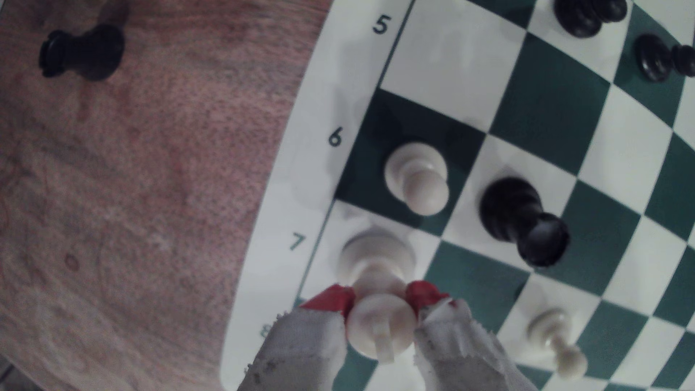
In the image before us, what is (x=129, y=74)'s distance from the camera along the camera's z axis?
0.434 feet

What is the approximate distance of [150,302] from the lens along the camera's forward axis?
15.7cm

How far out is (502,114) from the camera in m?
0.135

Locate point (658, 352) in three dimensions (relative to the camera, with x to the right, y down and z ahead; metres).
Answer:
(0.149, 0.076, 0.164)

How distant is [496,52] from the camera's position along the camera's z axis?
0.130 meters

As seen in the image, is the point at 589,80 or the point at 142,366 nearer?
the point at 589,80

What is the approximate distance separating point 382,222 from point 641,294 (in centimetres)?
11.9

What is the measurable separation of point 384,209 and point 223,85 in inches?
2.63

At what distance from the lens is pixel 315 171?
141mm

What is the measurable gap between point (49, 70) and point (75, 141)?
0.163 ft

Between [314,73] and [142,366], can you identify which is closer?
[314,73]

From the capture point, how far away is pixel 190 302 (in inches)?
6.16

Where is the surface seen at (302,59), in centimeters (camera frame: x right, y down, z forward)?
(-2.0, -4.5, 13.2)

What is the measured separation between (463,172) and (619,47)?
78 millimetres

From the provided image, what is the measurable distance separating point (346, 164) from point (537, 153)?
64 millimetres

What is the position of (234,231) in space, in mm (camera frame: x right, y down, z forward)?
(-45, 9, 148)

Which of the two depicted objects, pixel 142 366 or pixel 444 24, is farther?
pixel 142 366

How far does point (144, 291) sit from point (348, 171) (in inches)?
3.77

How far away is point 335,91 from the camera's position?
134 mm

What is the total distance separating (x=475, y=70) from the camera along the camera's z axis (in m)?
0.132

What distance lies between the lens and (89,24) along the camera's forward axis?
0.413ft
